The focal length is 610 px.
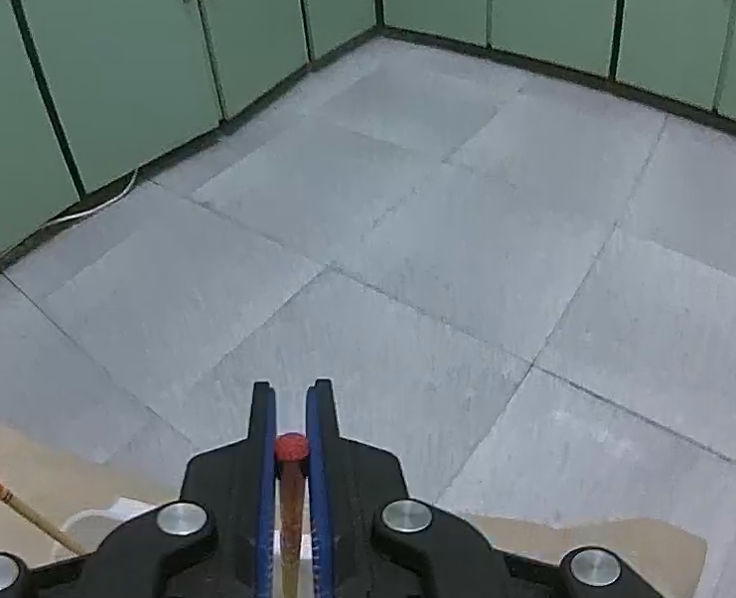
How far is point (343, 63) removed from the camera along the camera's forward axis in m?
2.105

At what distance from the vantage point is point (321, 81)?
1999 millimetres

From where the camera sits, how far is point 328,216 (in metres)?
1.473

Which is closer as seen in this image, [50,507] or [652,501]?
[50,507]

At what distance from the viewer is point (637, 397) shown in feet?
3.480

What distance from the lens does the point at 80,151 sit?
55.55 inches

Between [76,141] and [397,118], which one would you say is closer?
[76,141]

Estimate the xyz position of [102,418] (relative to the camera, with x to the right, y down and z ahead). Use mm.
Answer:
(-496, 237, 1069)

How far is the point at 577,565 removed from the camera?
77 mm

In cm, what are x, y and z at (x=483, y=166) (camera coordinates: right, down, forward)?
(31.5, -35.0, 159.9)

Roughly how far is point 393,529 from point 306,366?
1.084m

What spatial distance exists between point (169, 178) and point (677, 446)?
1427mm

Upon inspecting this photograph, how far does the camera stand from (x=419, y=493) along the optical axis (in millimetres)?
962

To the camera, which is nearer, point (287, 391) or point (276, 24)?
point (287, 391)

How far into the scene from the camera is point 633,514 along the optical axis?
2.957ft

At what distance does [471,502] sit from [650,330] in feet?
1.750

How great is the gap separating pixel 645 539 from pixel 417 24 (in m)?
2.124
